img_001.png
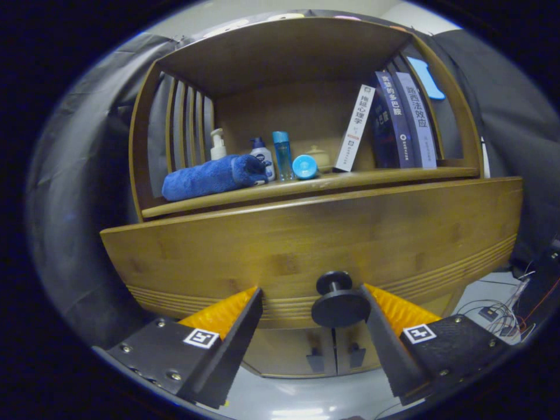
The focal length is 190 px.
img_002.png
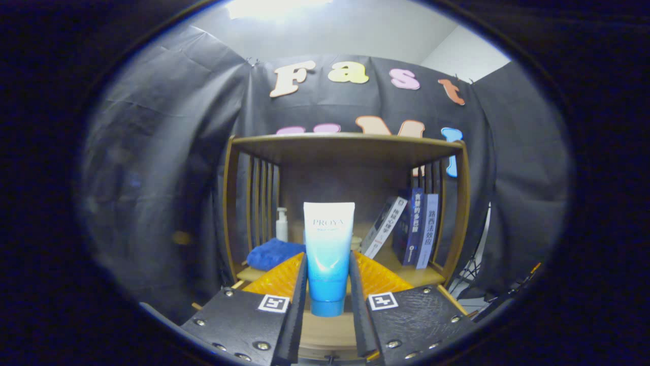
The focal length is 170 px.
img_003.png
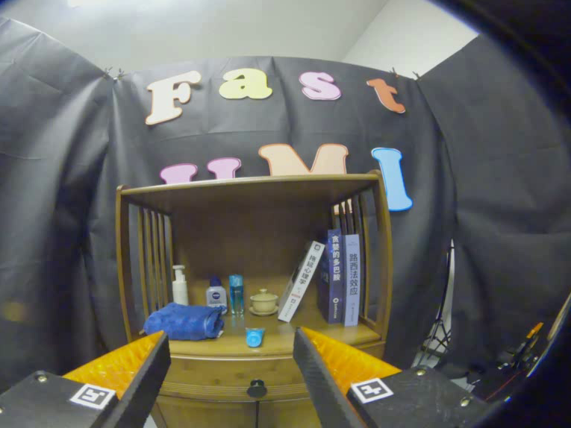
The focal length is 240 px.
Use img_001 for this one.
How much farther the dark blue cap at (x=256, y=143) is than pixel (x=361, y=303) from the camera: 0.387 m.
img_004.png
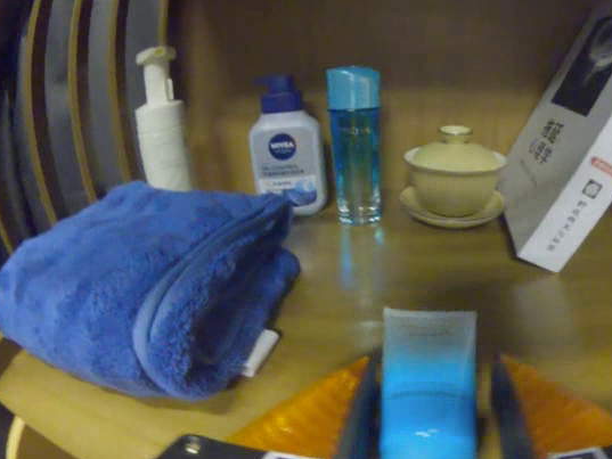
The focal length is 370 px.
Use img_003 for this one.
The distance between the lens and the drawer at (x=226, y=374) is 0.373 m.
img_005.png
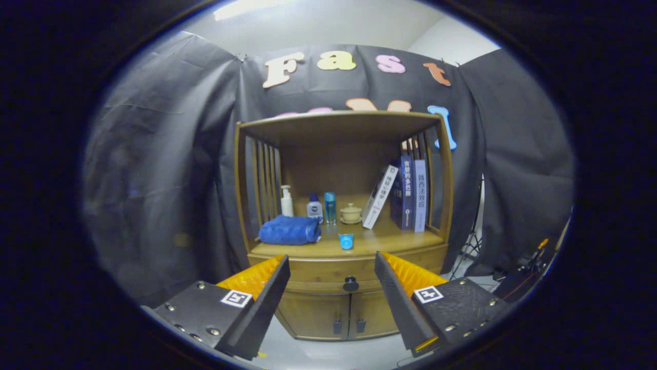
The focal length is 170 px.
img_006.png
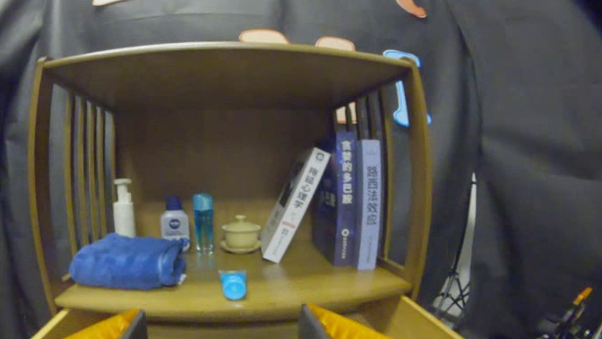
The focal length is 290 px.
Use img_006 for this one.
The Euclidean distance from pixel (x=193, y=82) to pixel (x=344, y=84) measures 0.270 m.
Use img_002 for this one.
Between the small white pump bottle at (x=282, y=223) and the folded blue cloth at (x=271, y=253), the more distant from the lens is the small white pump bottle.
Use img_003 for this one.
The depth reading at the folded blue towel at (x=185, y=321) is 0.450 m.
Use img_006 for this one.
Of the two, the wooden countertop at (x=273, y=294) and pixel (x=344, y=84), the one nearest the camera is the wooden countertop at (x=273, y=294).
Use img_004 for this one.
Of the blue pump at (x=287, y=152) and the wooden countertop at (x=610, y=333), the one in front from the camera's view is the wooden countertop.
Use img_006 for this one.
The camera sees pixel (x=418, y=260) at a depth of 0.407 m.
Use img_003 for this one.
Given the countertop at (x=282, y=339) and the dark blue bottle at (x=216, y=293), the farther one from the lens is the dark blue bottle.
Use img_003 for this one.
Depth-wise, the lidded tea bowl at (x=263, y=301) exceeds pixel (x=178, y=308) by 0.129 m.
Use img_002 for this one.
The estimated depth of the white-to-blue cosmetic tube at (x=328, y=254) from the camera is 0.121 m.
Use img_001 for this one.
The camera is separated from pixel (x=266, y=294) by 0.141 m.
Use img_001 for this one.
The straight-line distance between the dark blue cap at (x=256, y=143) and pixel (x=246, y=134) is 0.102 m.
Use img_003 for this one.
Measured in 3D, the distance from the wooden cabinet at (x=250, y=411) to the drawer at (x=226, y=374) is 0.137 m.
